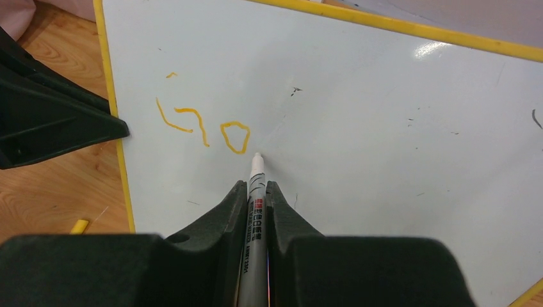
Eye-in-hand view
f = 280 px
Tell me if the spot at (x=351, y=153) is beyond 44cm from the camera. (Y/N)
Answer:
N.
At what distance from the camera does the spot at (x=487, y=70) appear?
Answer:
From where the picture was taken, the spot at (x=487, y=70) is about 14.5cm away.
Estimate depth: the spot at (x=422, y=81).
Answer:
The spot at (x=422, y=81) lies at roughly 15.5cm from the camera.
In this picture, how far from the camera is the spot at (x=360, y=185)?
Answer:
The spot at (x=360, y=185) has a depth from the camera of 19.6cm.
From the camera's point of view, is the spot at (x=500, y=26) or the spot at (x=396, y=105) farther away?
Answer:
Comparing the spot at (x=500, y=26) and the spot at (x=396, y=105), the more distant object is the spot at (x=500, y=26).
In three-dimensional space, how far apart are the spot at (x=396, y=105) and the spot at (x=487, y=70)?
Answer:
The vector from the spot at (x=396, y=105) to the spot at (x=487, y=70) has a length of 4.7cm.
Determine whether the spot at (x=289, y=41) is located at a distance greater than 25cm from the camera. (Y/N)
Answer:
N.
